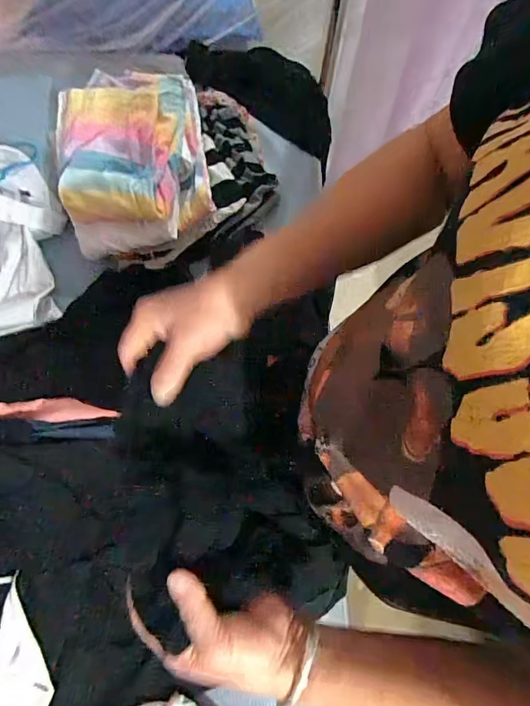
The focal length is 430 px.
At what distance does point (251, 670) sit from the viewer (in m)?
0.277

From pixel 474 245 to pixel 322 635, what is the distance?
281 millimetres

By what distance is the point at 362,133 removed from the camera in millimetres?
646

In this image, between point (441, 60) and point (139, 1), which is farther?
point (139, 1)

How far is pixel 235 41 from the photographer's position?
3.050 feet

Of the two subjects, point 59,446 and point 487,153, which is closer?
point 487,153

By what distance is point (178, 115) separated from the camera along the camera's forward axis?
0.665 m

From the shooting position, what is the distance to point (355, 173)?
348 mm

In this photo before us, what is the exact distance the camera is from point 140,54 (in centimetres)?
89.2

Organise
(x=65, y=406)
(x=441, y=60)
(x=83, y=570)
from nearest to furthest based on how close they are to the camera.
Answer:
1. (x=441, y=60)
2. (x=83, y=570)
3. (x=65, y=406)

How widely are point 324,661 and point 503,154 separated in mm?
315

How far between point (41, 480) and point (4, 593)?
148mm

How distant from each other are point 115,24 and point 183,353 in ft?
2.708

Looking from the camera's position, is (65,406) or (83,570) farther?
(65,406)

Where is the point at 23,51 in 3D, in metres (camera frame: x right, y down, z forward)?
(-0.481, -0.598, 0.894)

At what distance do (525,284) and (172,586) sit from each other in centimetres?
27.1

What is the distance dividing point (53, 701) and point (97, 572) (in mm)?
156

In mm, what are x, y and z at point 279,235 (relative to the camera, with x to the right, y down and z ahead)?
(12, -92, 348)

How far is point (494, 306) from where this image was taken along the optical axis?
0.541 feet

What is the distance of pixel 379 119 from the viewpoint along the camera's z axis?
0.622 m

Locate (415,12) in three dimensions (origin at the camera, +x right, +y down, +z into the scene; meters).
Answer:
(0.159, -0.357, 0.470)

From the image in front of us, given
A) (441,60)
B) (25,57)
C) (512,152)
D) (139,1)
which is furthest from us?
(25,57)

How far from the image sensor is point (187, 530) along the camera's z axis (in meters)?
0.577
